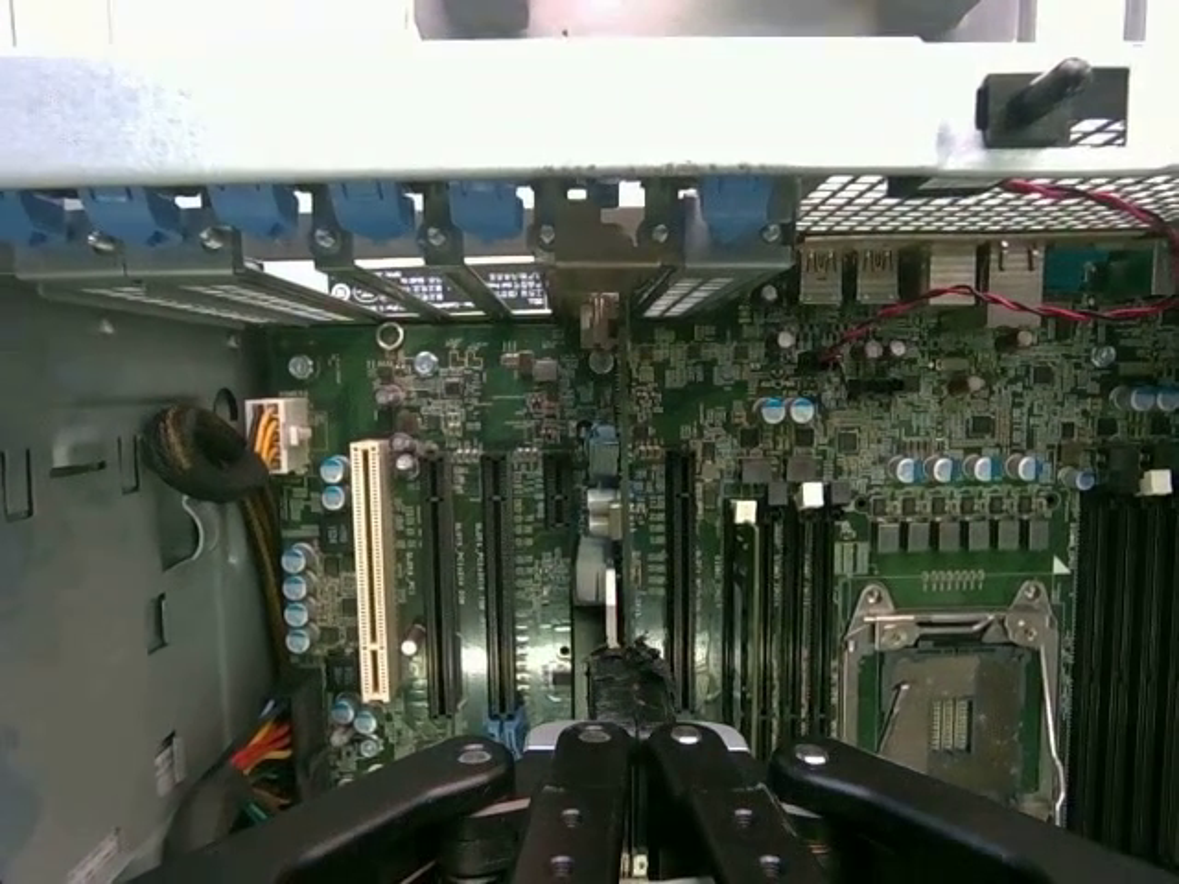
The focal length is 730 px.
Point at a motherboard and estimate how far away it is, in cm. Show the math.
Position in the image: (829, 516)
Endpoints: (281, 497), (1081, 541)
Apparent span = √((1081 - 281)² + (541 - 497)²) = 801 px
Actual span ≈ 27.6 cm
Distance from the camera = focal length · actual span / apparent span = 730 · 27.6 / 801 = 25.2 cm
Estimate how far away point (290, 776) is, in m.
0.229
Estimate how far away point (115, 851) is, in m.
0.169
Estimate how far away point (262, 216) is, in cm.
12.0
